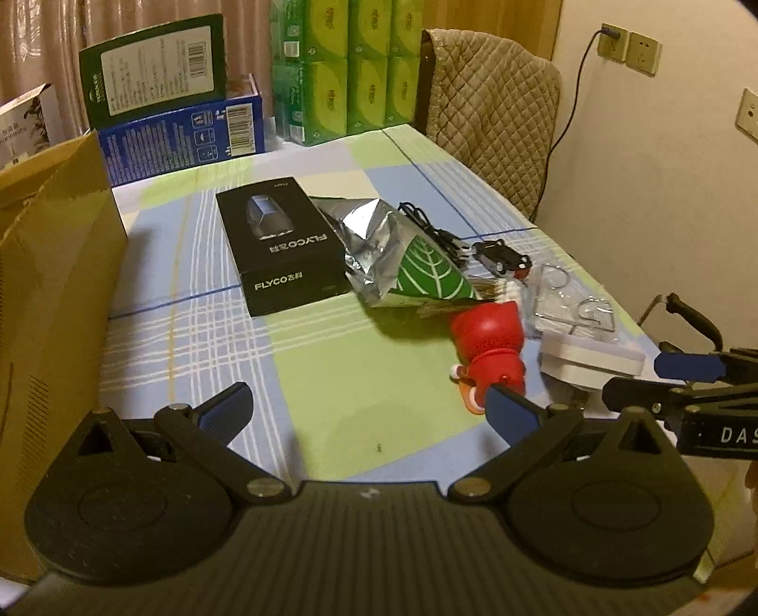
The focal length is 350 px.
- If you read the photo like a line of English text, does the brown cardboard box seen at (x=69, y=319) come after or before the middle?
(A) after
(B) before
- B
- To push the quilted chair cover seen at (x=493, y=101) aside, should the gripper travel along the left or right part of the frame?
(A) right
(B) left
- A
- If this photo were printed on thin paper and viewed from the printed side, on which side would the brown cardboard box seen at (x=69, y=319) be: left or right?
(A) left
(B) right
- A
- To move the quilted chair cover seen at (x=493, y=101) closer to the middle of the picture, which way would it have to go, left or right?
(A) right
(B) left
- B
